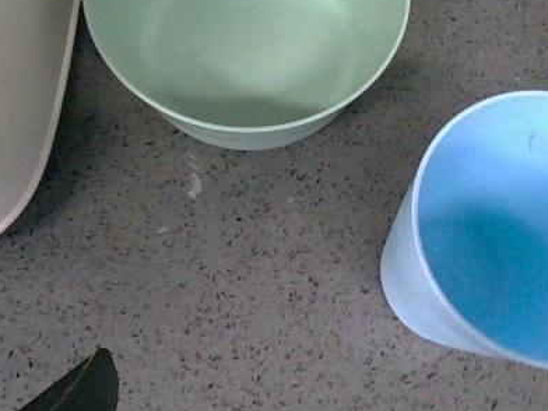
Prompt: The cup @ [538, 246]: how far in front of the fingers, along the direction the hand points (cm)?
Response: 10.3 cm

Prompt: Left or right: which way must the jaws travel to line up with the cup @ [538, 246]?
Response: Right

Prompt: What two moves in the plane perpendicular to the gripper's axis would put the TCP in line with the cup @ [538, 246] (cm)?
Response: Right 8.6 cm / down 3.1 cm

